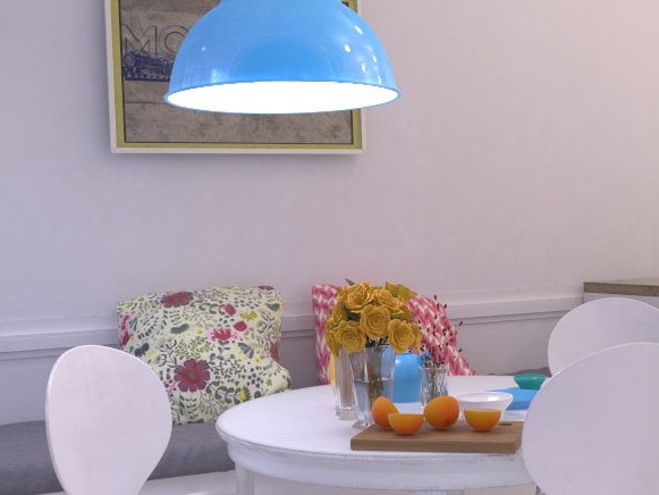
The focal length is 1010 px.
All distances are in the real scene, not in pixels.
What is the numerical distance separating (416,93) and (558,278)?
103 centimetres

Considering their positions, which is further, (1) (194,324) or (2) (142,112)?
(2) (142,112)

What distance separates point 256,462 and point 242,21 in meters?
0.98

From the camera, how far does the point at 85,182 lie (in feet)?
12.0

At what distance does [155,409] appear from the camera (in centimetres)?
251

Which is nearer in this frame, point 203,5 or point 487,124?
point 203,5

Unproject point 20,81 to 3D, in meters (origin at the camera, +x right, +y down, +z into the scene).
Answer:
(-1.06, -0.57, 3.57)

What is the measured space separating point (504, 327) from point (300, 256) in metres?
0.97

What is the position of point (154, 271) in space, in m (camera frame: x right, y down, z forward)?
(-0.63, 0.09, 3.73)

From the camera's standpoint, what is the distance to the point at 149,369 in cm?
251

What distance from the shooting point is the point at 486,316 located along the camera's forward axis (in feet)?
13.7

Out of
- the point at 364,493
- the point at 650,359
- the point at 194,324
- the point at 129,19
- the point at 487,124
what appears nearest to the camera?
the point at 650,359

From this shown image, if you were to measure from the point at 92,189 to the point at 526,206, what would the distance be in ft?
5.90

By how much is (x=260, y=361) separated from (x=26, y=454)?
2.62 feet

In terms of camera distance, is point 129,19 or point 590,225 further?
point 590,225

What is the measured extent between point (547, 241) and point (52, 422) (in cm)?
267

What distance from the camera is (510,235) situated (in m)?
4.26

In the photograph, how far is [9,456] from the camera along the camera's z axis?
2932 millimetres

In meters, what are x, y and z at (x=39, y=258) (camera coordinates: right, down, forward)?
(-1.00, 0.04, 3.59)

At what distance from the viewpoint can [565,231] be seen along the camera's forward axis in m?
4.35

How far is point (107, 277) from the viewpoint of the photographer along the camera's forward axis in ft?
12.0

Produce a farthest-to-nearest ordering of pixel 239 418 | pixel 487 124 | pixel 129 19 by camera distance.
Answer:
1. pixel 487 124
2. pixel 129 19
3. pixel 239 418

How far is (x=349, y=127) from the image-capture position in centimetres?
393
